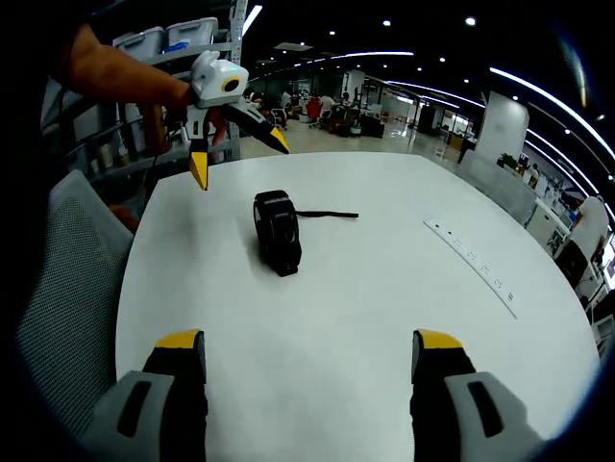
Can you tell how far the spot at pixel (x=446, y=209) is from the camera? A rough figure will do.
I'd estimate 47 centimetres.
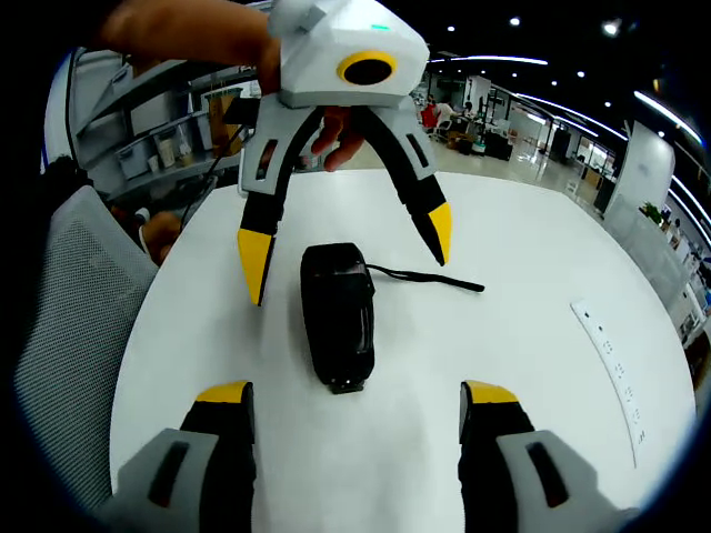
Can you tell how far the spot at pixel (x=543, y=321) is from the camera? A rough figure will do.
I'd estimate 21 centimetres.
